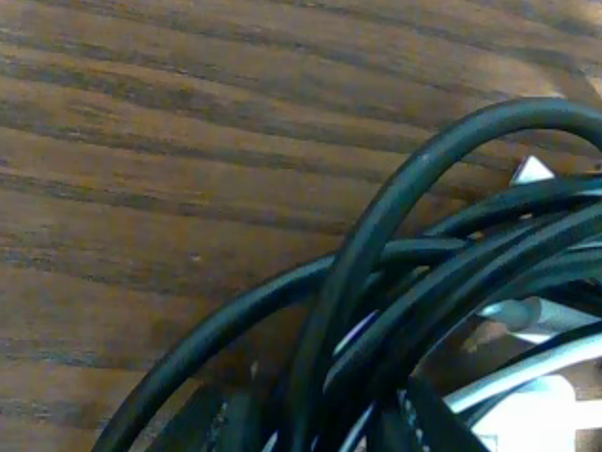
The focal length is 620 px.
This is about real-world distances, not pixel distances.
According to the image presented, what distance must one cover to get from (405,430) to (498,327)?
0.111 feet

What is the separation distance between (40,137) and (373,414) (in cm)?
6.1

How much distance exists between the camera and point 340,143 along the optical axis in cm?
9.6

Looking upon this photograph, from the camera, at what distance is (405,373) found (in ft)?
0.304

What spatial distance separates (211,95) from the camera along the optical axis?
0.089 meters

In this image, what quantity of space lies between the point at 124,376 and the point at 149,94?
0.138 ft

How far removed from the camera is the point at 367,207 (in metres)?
0.094

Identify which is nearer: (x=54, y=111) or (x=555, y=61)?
(x=54, y=111)

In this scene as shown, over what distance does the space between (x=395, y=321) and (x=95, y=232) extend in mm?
45

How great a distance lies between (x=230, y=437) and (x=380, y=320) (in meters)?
0.027

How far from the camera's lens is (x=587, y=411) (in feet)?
0.365

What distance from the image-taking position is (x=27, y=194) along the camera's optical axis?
3.32 inches

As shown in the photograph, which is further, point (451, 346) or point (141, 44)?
point (451, 346)

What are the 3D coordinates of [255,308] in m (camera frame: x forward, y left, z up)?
(0.093, 0.007, -0.012)

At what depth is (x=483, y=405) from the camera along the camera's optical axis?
0.103 meters

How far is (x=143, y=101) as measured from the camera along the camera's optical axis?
0.086 meters

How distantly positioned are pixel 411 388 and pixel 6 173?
2.50 inches

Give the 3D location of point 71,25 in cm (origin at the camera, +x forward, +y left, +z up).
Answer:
(8.2, 3.1, 2.7)

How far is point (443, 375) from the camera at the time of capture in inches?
4.18

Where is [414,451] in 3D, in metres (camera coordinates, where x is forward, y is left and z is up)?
(0.074, -0.013, -0.027)

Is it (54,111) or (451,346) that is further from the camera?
(451,346)
